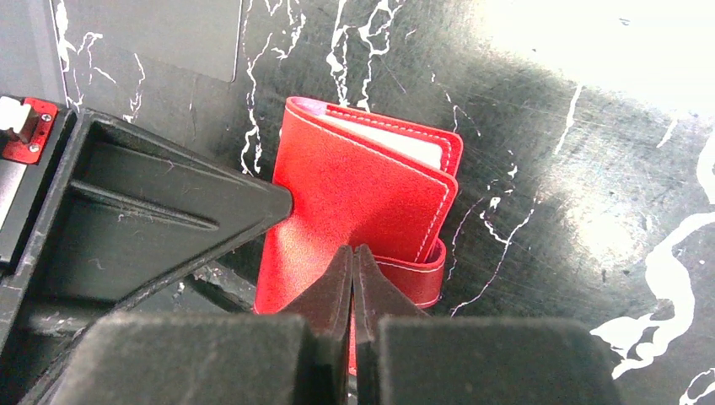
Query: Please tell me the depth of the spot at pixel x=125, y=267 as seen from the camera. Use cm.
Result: approx. 12.1cm
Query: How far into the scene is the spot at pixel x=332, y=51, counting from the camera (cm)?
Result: approx. 14.8cm
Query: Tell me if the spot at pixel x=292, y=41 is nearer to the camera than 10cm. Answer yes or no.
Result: no
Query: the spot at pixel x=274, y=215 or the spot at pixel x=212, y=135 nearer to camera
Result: the spot at pixel x=274, y=215
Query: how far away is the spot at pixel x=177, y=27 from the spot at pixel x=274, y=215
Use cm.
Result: approx. 10.4cm
